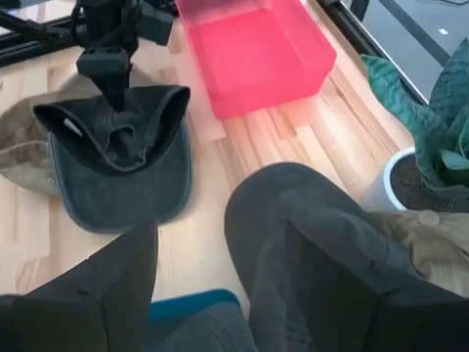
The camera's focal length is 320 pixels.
If x were measured rightward from the left edge, which of the tan hat seen at x=455, y=243 and the image centre would have the higher x, the centre or the object?
A: the centre B: the object

B

Suppose another picture is butted against this photo's left edge. Is the plant seen at x=460, y=103 nearer that shared border than the opposite edge?
A: yes B: no

B

Annotating this image, I draw a line starting at the gripper and ending at the tan hat seen at x=455, y=243. Does it head right or left?
A: left B: right

B

